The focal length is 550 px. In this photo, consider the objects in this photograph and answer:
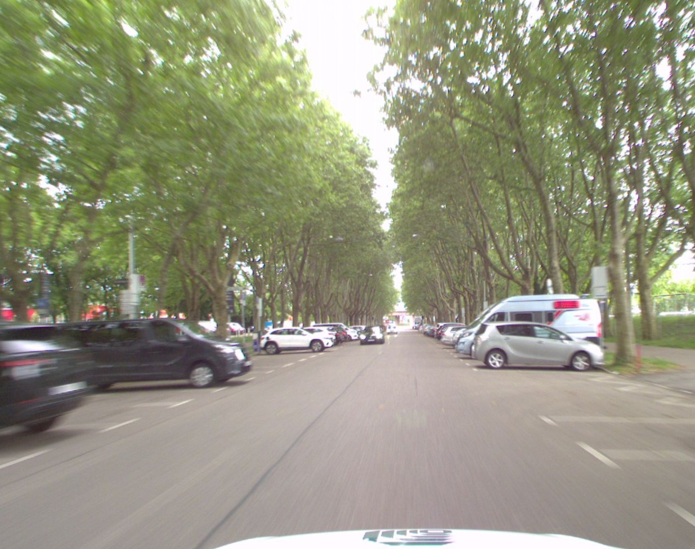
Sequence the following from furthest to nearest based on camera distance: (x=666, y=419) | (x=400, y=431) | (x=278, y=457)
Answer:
1. (x=666, y=419)
2. (x=400, y=431)
3. (x=278, y=457)

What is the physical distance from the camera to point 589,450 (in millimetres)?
6119

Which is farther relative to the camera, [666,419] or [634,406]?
[634,406]

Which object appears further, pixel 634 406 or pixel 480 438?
pixel 634 406

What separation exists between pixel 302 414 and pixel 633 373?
11765 mm

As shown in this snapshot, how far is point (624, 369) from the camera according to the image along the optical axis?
16581mm

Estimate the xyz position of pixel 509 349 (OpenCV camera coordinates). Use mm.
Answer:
(5458, 2439, 17524)

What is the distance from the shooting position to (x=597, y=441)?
6.62 meters

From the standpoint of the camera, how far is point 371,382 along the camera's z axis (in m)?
14.2

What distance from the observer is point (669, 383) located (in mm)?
13430

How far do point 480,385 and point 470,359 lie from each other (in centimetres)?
935

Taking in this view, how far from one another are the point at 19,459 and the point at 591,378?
1350 cm

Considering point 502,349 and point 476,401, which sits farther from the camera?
point 502,349

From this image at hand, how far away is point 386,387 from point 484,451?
6.89m

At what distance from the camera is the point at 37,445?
25.9 ft

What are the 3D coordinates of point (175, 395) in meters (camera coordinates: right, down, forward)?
(-4.01, 2.88, 13.30)

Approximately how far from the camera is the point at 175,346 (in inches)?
584

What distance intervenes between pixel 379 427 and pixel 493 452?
2239mm

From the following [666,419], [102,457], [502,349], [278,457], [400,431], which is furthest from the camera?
[502,349]

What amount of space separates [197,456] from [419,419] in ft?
11.6

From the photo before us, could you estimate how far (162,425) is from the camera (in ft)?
30.0

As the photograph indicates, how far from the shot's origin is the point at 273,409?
1020 cm

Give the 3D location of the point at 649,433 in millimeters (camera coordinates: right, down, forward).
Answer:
(4284, 2211, 7153)
